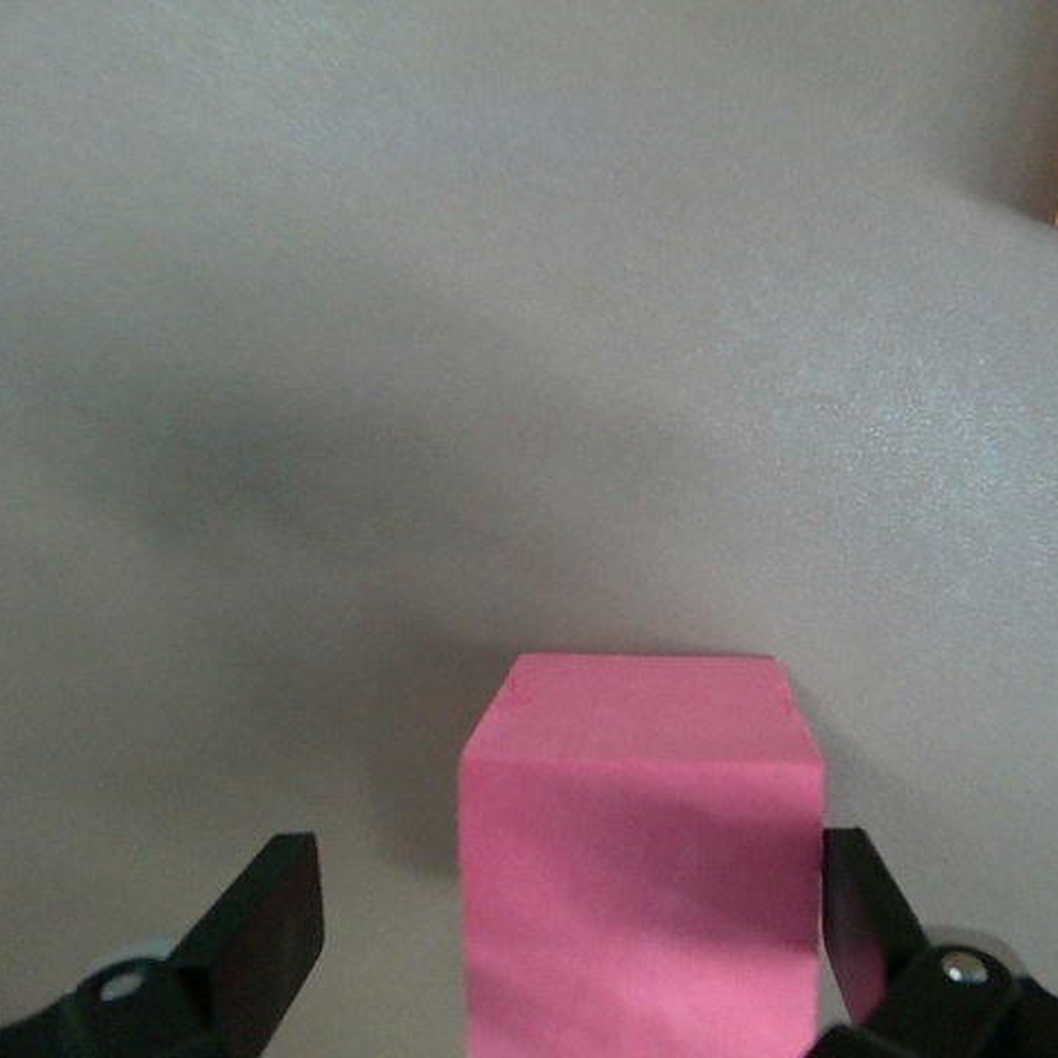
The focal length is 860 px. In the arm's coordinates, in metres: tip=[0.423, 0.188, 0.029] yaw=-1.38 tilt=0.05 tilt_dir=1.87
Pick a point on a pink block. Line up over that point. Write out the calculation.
Pink block: at (640, 814)
Going straight down, the gripper lands at: (572, 842)
Gap right in the image ~ 0.013 m
Gap up in the image ~ 0.020 m
Image right, in the arm's axes = (cos(yaw), sin(yaw)) = (cos(-1.38), sin(-1.38)) = (0.190, -0.982)
Image up, in the arm's axes = (-sin(yaw), cos(yaw)) = (0.982, 0.190)
Move = gap right * image right + gap up * image up = 0.013 * (0.190, -0.982) + 0.020 * (0.982, 0.190) = (0.022, -0.009) m
Goal = tip + move = (0.423, 0.188) + (0.022, -0.009) = (0.445, 0.179) m
Length of the move = sqrt(0.022**2 + (-0.009)**2) = 0.024 m
Already lined up (within 0.02 m)? 0.024 >= 0.02, so no
